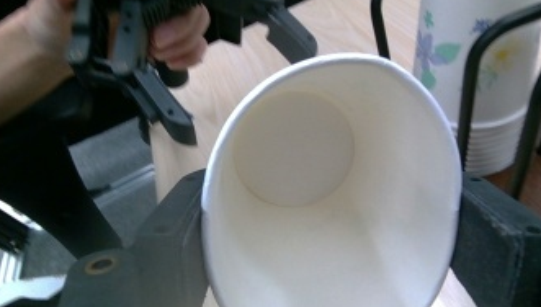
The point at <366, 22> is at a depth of 40.8 centimetres.
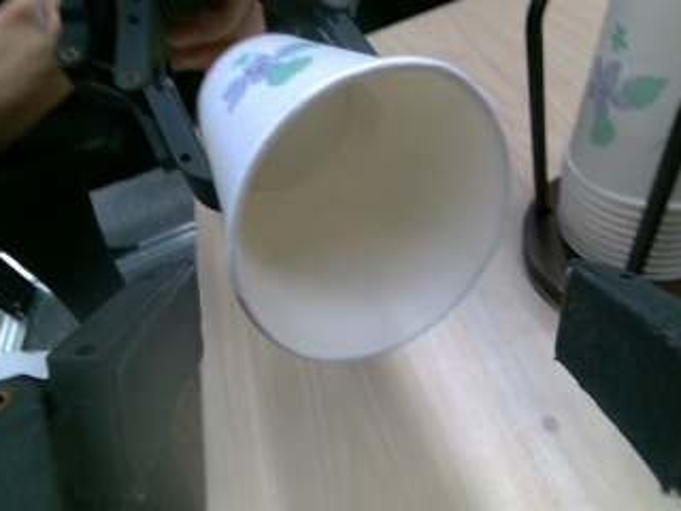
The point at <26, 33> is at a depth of 26.7 centimetres.
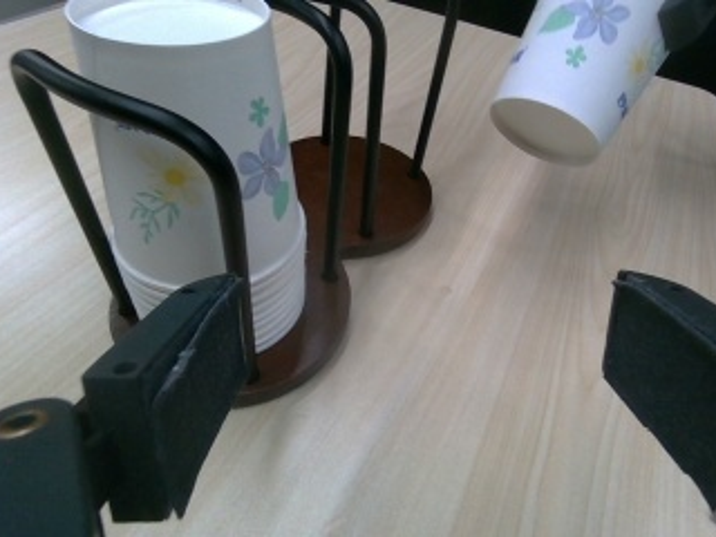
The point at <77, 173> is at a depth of 15.6 centimetres.
